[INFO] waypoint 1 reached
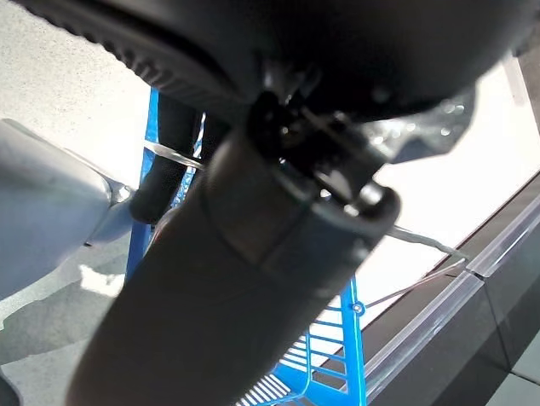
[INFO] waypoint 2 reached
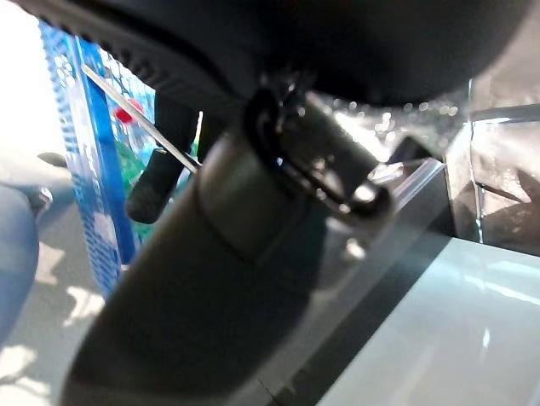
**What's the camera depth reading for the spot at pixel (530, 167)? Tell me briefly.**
Roughly 80 centimeters from the viewpoint.

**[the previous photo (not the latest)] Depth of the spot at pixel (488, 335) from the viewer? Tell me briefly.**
I'd say 63 centimeters.

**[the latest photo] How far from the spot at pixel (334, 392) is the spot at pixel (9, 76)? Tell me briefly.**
They're about 94 centimeters apart.

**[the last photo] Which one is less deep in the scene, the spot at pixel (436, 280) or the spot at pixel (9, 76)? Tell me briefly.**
The closer one is the spot at pixel (9, 76).

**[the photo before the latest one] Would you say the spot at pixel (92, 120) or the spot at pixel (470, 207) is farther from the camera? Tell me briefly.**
My answer is the spot at pixel (470, 207).

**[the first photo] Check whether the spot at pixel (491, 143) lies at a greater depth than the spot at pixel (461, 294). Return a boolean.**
true

